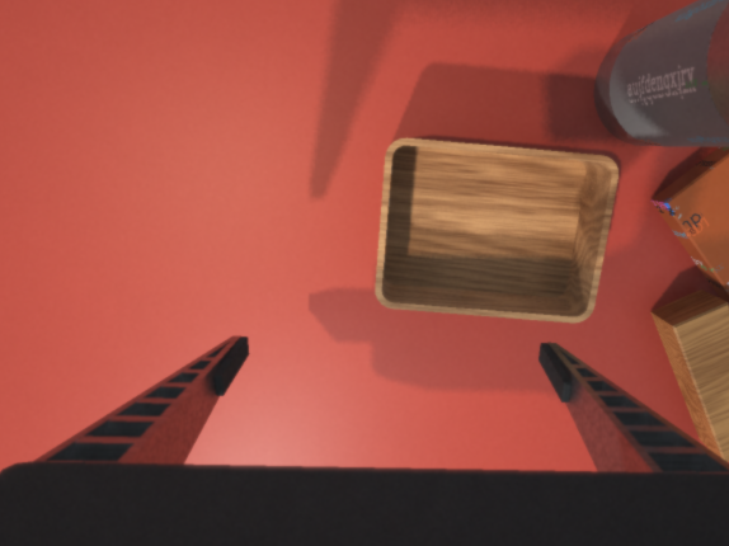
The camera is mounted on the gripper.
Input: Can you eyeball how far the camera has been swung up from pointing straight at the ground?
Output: Roughly 15 degrees.
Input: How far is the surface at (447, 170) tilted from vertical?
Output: Roughly 90 degrees.
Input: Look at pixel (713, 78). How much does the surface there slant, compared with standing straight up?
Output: Roughly 1 degree.
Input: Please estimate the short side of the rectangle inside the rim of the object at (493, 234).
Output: Roughly 5.8 centimetres.
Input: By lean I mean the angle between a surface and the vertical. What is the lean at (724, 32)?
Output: Roughly 0 degrees.
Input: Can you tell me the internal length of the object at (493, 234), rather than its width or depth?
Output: Roughly 7.9 centimetres.
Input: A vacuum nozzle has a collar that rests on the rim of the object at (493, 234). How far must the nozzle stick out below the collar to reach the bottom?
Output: Roughly 2.5 centimetres.
